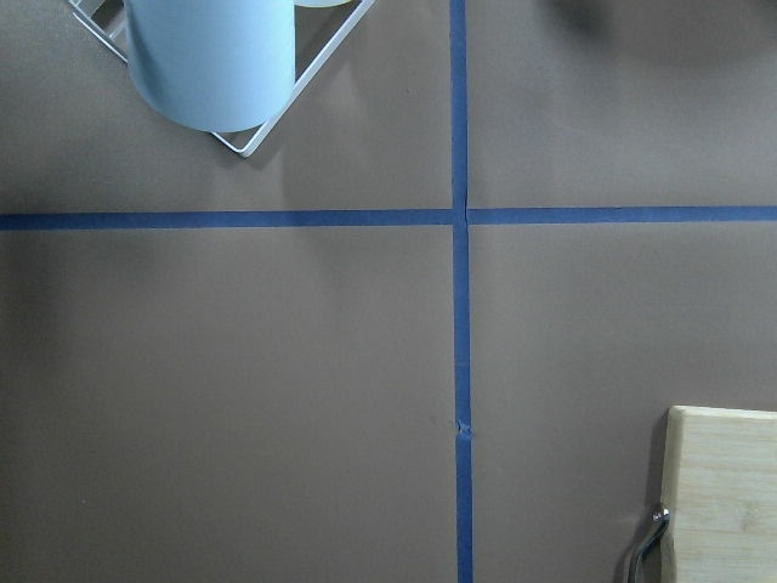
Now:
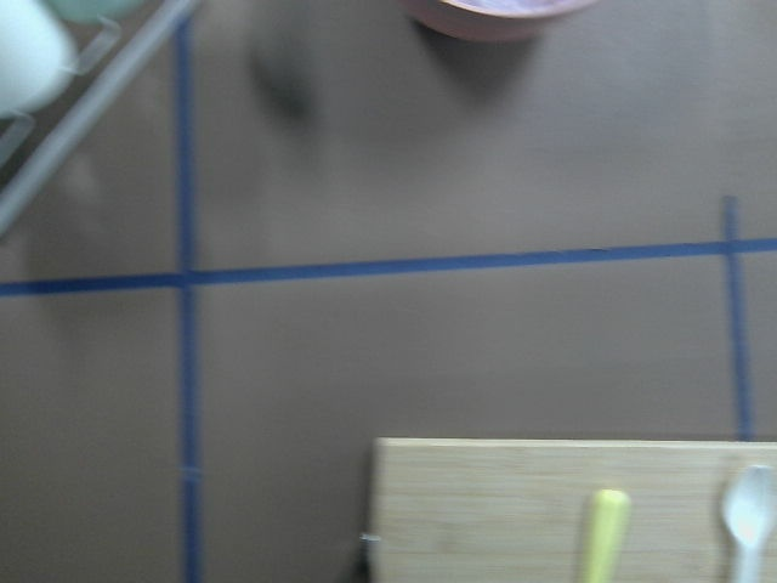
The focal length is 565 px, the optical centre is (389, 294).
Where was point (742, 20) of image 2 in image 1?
out of view
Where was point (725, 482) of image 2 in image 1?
out of view
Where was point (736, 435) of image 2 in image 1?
out of view
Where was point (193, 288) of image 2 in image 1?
[465, 226]
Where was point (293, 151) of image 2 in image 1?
[582, 70]
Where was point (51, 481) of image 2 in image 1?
[310, 434]
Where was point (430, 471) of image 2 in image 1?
[736, 443]
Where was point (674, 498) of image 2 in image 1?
out of view
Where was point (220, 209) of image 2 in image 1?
[499, 136]
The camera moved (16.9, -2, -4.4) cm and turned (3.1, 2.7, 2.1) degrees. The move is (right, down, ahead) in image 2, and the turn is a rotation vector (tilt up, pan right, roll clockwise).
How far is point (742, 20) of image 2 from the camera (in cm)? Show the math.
In image 1: out of view, so can't triangulate
Estimated depth ≈ 43.9 cm
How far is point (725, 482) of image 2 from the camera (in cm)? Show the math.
In image 1: out of view, so can't triangulate
Estimated depth ≈ 40.2 cm
